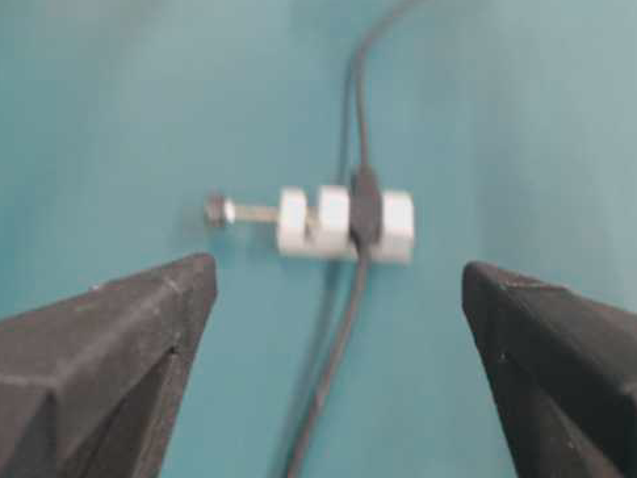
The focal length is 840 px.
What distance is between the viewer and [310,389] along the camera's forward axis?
1.190 ft

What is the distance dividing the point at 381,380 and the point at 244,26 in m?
0.276

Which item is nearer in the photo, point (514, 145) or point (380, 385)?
point (380, 385)

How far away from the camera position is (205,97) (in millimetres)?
491

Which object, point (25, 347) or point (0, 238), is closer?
point (25, 347)

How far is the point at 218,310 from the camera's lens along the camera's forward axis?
38.8cm

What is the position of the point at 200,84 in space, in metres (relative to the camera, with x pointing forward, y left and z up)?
(0.499, 0.071, 0.093)

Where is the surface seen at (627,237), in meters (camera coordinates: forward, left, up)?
(0.438, -0.162, 0.001)

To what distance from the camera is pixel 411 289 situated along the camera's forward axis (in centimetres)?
40.4

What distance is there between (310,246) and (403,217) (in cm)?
4.7

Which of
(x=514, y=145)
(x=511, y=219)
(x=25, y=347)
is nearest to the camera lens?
(x=25, y=347)

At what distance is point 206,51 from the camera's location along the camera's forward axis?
52.2 centimetres

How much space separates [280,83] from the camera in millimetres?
506

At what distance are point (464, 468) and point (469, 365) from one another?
51 millimetres

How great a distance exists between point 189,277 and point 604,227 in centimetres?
34.9

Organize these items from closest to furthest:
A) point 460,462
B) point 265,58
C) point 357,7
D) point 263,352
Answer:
point 460,462, point 263,352, point 265,58, point 357,7

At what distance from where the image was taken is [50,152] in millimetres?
451

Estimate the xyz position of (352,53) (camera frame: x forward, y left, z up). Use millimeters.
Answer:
(531, -22, 119)

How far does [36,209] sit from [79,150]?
48 millimetres

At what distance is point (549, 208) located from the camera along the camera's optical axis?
448 mm

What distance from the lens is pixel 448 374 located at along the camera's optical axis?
373 millimetres

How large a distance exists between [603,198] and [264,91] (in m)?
0.204

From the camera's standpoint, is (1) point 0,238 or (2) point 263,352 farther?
(1) point 0,238
